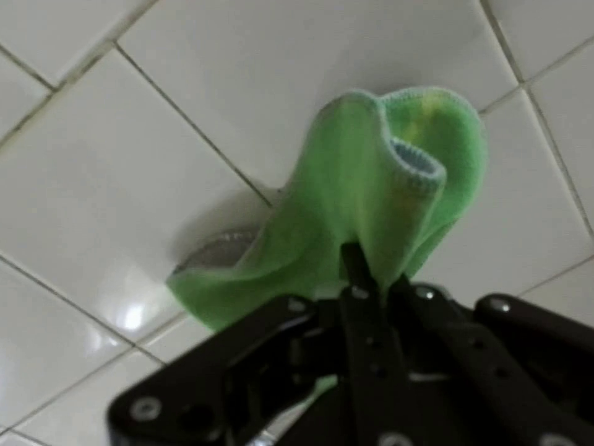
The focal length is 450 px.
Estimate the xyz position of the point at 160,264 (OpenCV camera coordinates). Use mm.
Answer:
(-65, 20, 215)

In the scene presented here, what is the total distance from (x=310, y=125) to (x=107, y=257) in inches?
4.45

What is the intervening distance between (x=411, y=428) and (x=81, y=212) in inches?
6.69

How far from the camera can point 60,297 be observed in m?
0.22

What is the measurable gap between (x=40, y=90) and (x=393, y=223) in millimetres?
135

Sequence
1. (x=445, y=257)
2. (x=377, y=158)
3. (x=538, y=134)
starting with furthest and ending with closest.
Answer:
(x=445, y=257)
(x=538, y=134)
(x=377, y=158)

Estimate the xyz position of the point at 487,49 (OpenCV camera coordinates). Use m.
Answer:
(0.072, -0.065, 0.173)

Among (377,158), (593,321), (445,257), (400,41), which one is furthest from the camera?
(593,321)

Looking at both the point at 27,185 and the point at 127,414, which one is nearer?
the point at 127,414

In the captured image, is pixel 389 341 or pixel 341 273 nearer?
pixel 389 341

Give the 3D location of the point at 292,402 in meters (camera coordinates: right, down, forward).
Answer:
(-0.001, 0.047, 0.119)

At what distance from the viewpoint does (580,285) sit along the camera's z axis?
0.25m

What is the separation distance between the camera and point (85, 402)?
0.27 metres

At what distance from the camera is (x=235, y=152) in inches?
7.35

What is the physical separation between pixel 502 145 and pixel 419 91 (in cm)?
6.2

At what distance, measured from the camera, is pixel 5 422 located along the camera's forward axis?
26.8cm

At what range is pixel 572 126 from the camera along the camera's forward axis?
19.5cm

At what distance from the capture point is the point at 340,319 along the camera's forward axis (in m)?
0.12

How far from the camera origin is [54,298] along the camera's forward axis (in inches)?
8.69

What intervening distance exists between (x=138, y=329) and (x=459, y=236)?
17.1cm

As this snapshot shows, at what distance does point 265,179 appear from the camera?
0.640 feet

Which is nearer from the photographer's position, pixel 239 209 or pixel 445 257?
pixel 239 209

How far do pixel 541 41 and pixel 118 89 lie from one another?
0.524ft
